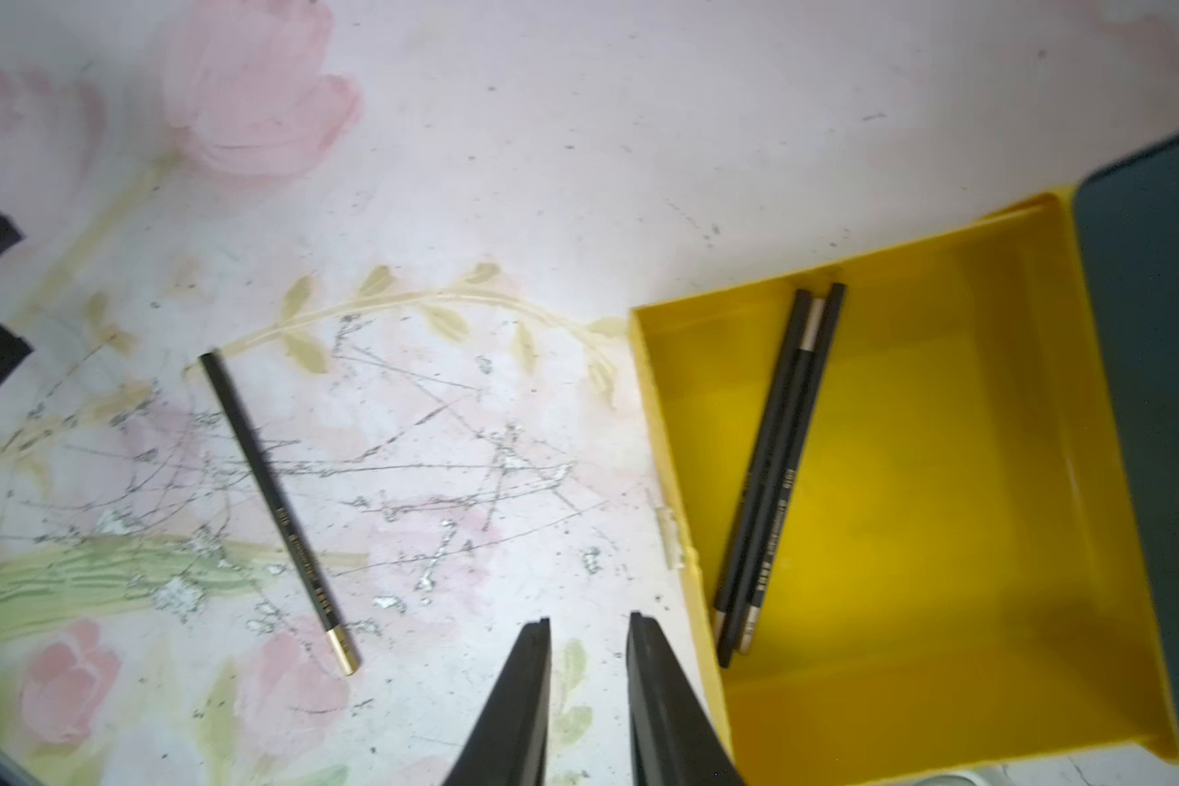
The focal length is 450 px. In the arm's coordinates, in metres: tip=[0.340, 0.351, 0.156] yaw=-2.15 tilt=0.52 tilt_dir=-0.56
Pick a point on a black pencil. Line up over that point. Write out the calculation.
Black pencil: at (800, 425)
Spot straight below the gripper: (590, 509)
Error right in the image ≈ 0.104 m
Error up in the image ≈ 0.043 m
Image right, in the arm's axes = (cos(yaw), sin(yaw)) = (cos(-2.15), sin(-2.15)) = (-0.547, -0.837)
Image up, in the arm's axes = (-sin(yaw), cos(yaw)) = (0.837, -0.547)
Move = error right × image right + error up × image up = 0.104 × (-0.547, -0.837) + 0.043 × (0.837, -0.547) = (-0.021, -0.111) m
New position = tip + move = (0.340, 0.351) + (-0.021, -0.111) = (0.319, 0.240) m
Distance to move = √((-0.021)² + (-0.111)²) = 0.113 m
Lined up before moving (within 0.02 m)? 0.113 ≥ 0.02, so no
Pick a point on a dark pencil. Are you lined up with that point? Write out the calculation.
Dark pencil: at (211, 361)
Spot straight below the gripper: (590, 509)
Error right in the image ≈ -0.203 m
Error up in the image ≈ 0.071 m
Image right, in the arm's axes = (cos(yaw), sin(yaw)) = (cos(-2.15), sin(-2.15)) = (-0.547, -0.837)
Image up, in the arm's axes = (-sin(yaw), cos(yaw)) = (0.837, -0.547)
Move = error right × image right + error up × image up = -0.203 × (-0.547, -0.837) + 0.071 × (0.837, -0.547) = (0.170, 0.131) m
New position = tip + move = (0.340, 0.351) + (0.170, 0.131) = (0.510, 0.482) m
Distance to move = √(0.170² + 0.131²) = 0.215 m
Lined up (within 0.02 m)? 0.215 ≥ 0.02, so no
